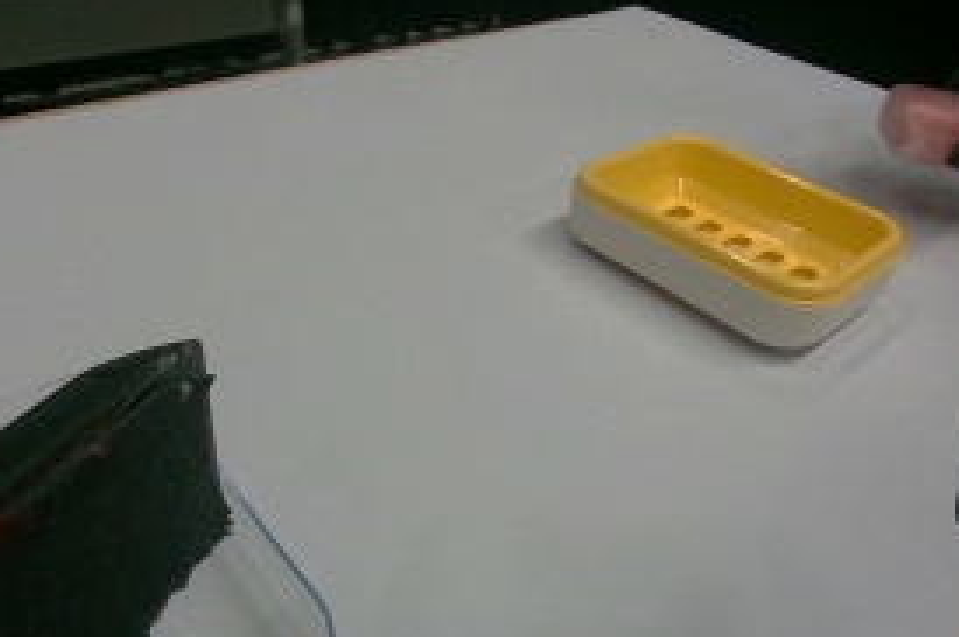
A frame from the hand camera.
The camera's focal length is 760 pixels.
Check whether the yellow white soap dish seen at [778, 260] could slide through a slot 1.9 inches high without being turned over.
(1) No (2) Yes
2
